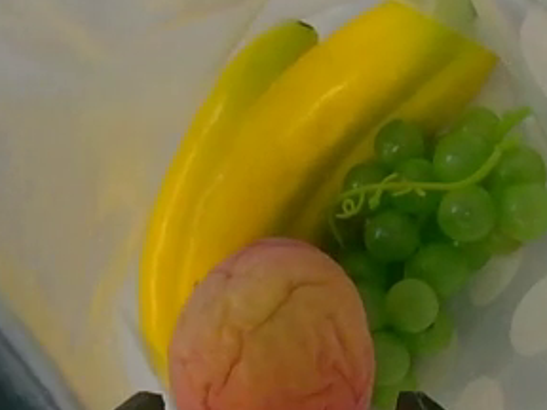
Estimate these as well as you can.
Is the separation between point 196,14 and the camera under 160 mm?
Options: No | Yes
No
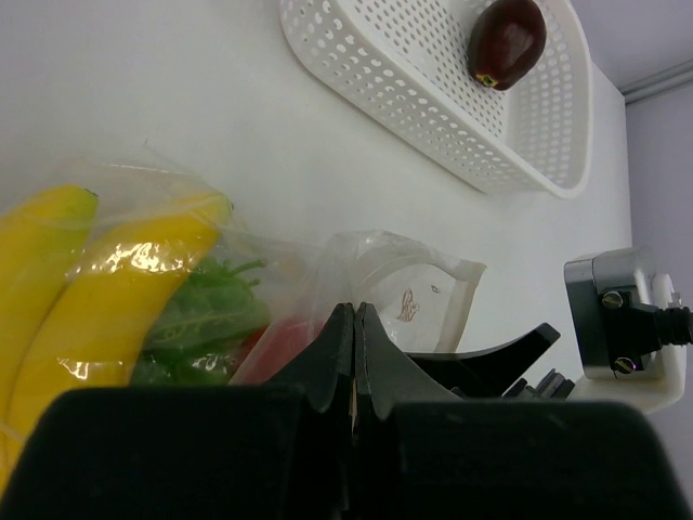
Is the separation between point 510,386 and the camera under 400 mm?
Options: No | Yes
Yes
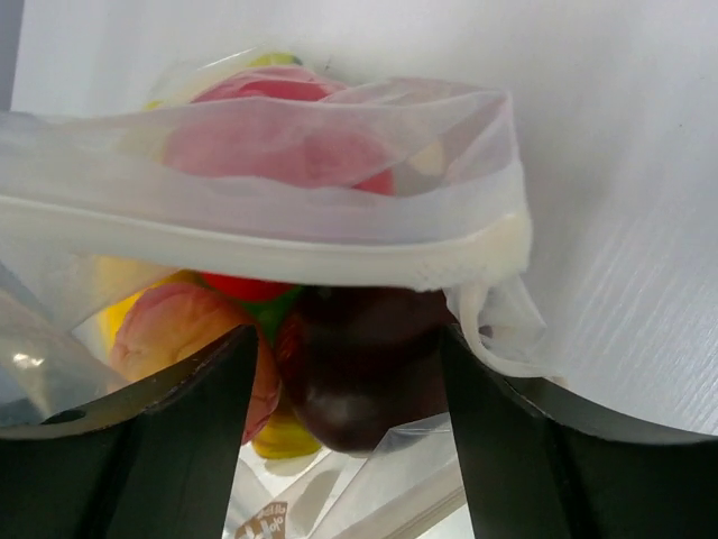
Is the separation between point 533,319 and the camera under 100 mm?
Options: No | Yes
No
